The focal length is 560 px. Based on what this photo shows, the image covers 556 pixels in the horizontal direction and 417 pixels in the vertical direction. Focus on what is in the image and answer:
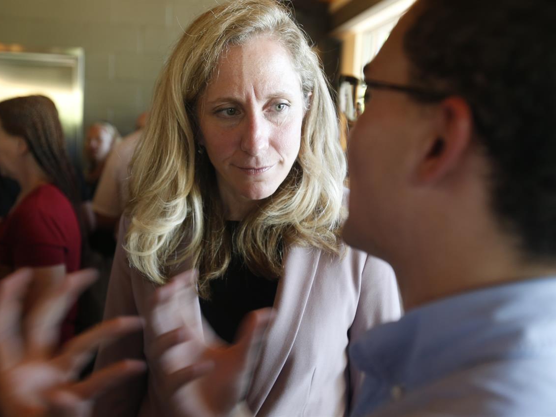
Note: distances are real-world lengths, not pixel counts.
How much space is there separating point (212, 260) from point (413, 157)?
0.86 meters

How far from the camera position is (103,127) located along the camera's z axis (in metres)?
4.81

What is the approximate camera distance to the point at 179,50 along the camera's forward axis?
153 centimetres

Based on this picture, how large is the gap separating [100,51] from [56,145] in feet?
10.5

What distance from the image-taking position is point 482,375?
592 millimetres

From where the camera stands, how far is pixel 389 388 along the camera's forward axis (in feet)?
2.57

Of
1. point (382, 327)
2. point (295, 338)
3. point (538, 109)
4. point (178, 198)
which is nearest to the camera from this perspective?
point (538, 109)

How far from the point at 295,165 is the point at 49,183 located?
131 centimetres

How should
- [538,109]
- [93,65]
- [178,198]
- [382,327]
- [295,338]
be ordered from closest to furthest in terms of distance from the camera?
[538,109]
[382,327]
[295,338]
[178,198]
[93,65]

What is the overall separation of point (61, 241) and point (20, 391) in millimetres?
1435

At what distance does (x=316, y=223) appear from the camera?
1.46 meters

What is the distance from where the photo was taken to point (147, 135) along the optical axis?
5.30 ft

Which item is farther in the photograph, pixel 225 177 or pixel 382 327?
pixel 225 177

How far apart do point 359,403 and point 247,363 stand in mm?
186

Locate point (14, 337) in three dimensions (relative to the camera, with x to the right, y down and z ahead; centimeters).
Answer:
(-42, 20, 87)

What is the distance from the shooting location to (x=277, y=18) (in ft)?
5.01

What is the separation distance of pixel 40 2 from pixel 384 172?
5.38 meters

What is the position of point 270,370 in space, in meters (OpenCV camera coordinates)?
(-0.02, 0.37, 1.28)

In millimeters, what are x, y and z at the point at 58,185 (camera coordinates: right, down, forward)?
(-940, -100, 2382)

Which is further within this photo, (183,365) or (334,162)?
(334,162)

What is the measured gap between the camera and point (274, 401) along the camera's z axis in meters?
1.27

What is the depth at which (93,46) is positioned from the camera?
5.31 metres

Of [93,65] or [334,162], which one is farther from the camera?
[93,65]
